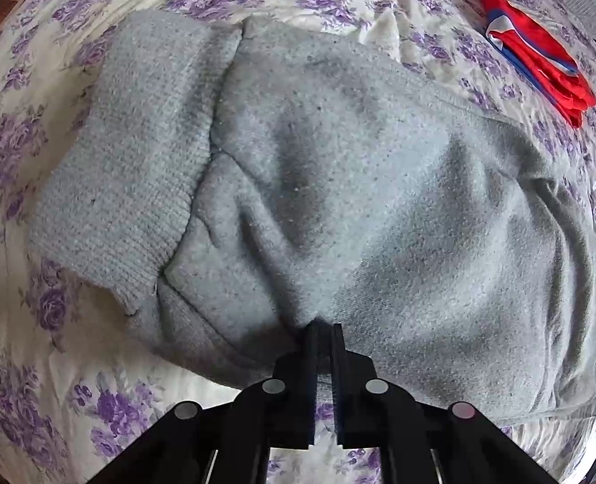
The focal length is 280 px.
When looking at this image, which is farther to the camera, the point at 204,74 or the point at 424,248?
the point at 424,248

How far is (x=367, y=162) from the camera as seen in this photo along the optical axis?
4.09 inches

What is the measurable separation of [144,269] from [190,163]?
0.130 feet

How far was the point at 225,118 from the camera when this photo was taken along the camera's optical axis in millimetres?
91

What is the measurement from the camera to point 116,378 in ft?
0.29

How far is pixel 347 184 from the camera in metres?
0.10

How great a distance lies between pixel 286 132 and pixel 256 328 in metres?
0.07

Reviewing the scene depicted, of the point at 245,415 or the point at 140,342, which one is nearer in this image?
the point at 245,415

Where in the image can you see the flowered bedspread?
[29,158]

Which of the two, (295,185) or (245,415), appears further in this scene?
(295,185)

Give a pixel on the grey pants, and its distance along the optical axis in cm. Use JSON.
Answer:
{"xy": [323, 185], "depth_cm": 9.7}

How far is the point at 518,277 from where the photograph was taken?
13.7cm

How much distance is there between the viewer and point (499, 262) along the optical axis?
13.1 centimetres

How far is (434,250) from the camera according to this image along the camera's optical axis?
11.9 centimetres

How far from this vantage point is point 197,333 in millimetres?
90

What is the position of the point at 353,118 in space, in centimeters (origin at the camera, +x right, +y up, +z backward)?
(2.1, 4.9, -10.0)

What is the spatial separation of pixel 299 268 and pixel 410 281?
0.175ft

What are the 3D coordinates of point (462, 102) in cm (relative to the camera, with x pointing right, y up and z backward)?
(11.3, 10.3, -15.3)

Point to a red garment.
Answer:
[540, 54]

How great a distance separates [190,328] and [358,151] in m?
0.09
